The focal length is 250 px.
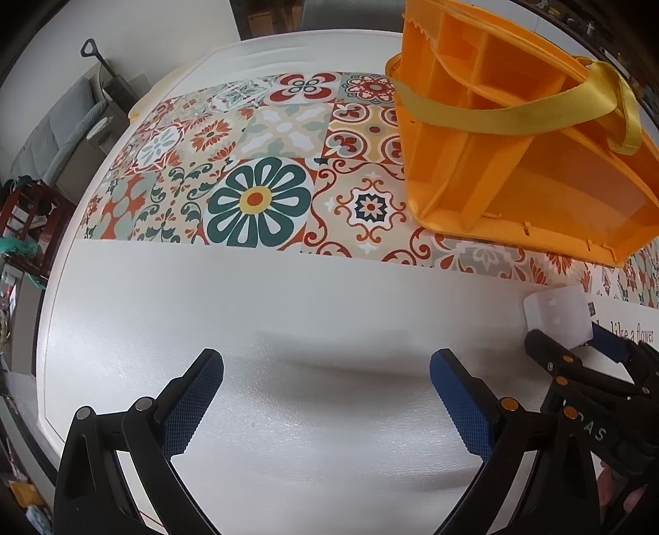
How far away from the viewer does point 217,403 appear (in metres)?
0.14

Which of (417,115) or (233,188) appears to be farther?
(233,188)

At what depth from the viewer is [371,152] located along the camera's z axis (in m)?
0.20

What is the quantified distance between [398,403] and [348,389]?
0.107 ft

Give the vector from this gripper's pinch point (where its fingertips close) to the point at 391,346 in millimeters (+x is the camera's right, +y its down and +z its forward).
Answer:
(40, 6, 18)

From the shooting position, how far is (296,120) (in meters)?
0.23

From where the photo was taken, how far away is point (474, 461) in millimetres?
116

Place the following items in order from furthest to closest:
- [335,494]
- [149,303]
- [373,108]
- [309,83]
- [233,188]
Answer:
[309,83] → [373,108] → [233,188] → [149,303] → [335,494]

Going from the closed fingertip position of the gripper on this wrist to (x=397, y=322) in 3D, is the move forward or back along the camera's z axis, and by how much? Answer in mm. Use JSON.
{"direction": "forward", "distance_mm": 23}

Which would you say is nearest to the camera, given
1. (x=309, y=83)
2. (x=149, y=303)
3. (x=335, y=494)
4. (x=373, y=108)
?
(x=335, y=494)

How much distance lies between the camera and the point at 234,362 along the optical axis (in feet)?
0.50

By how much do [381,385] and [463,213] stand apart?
0.12 metres

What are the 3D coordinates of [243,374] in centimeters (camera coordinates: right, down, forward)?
(-5.3, 6.1, 14.9)

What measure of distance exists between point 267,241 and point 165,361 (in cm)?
12.1

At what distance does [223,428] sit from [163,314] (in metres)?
0.10

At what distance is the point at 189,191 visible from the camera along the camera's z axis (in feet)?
0.67

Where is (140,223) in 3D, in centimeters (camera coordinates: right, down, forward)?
(-18.7, -5.7, 20.0)

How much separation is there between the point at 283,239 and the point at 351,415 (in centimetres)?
12.7

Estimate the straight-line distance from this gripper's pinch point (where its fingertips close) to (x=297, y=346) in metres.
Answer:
0.03

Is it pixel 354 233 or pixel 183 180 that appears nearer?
pixel 354 233

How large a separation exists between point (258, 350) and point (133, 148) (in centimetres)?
36.0

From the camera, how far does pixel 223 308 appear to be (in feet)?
0.54

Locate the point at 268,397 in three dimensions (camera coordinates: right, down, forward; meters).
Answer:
(-0.036, 0.073, 0.143)

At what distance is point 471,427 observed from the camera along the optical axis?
6.6 cm

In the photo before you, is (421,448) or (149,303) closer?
(421,448)

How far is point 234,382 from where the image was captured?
14.8cm

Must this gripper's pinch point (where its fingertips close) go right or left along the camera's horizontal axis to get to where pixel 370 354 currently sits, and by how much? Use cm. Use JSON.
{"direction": "right", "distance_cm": 2.7}
